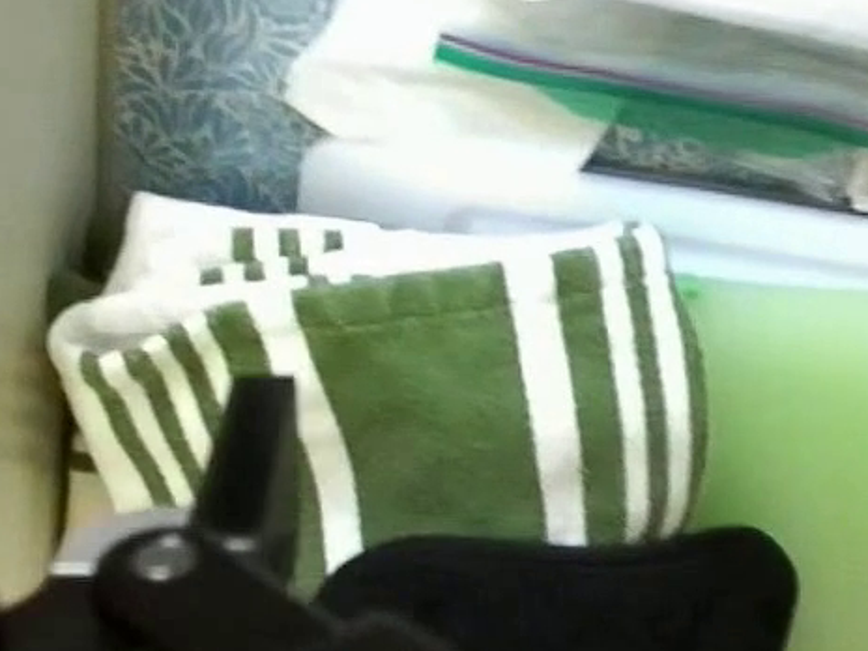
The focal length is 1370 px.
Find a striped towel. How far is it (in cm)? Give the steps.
Pixel: (485, 354)
Edges: (63, 382), (702, 422)
Size in pixels = sqrt((702 - 63)^2 + (422 - 382)^2) = 640 px
Physical size: about 16.9 cm
Depth = focal length * physical size / size in pixels = 1370 * 16.9 / 640 = 36.2 cm
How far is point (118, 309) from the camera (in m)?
0.359
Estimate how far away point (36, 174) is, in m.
0.351
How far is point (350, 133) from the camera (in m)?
0.425
